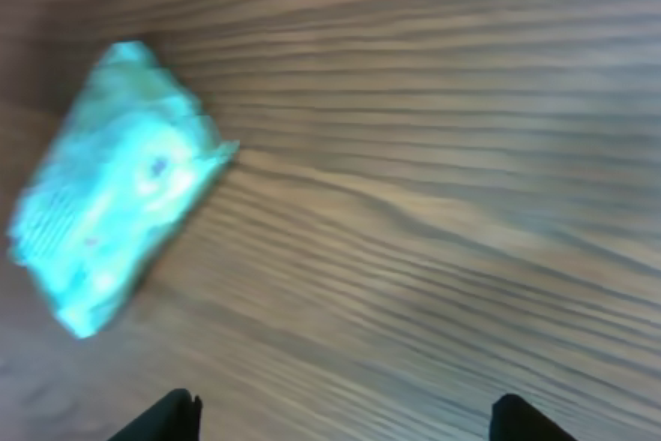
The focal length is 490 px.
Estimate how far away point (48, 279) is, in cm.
24.6
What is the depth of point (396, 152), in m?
0.187
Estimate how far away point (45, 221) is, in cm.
23.6
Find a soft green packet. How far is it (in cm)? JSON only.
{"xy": [138, 158], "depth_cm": 21.5}
